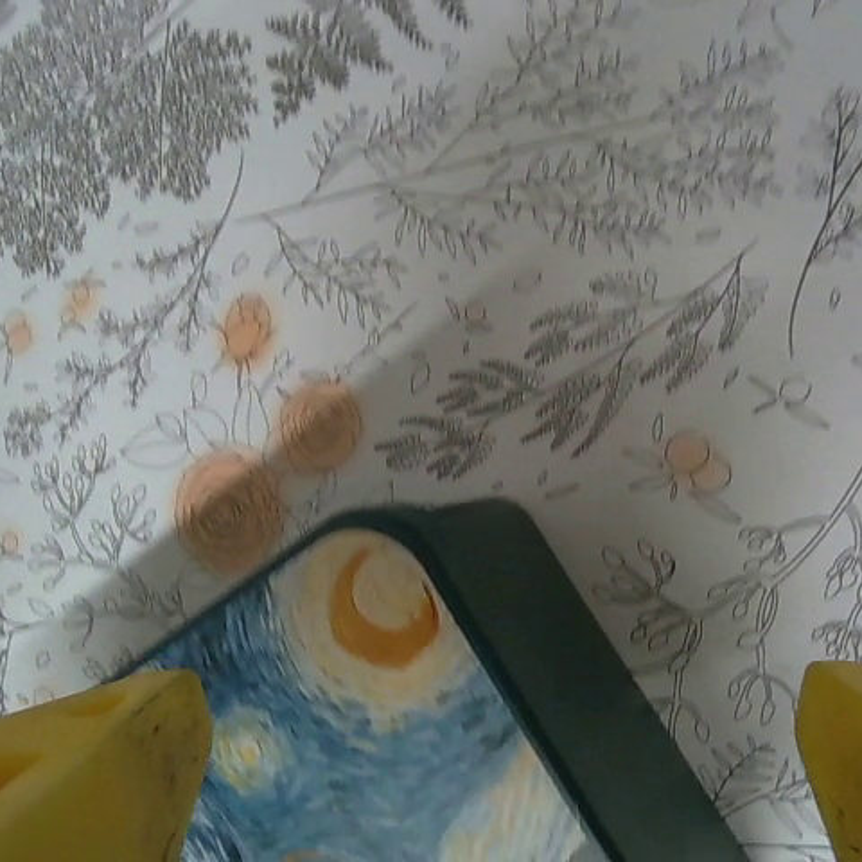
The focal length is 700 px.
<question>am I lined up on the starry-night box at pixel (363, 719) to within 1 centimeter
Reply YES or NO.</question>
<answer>NO.</answer>
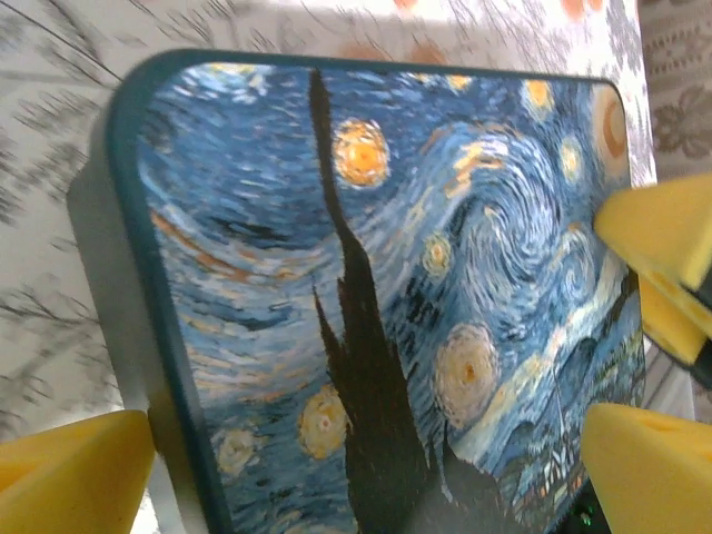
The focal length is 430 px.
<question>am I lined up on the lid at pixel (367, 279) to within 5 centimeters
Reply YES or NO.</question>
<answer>YES.</answer>
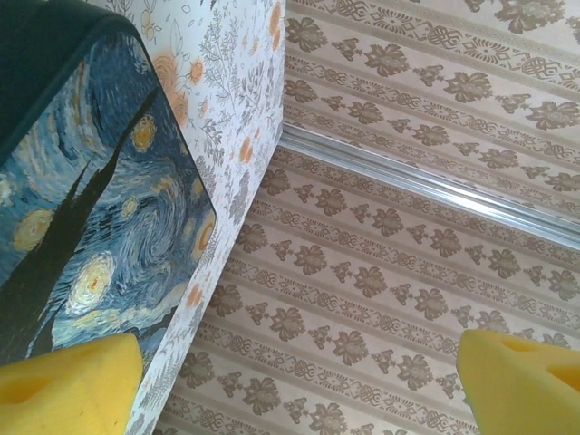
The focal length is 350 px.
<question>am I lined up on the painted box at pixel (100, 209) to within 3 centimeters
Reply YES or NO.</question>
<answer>NO.</answer>
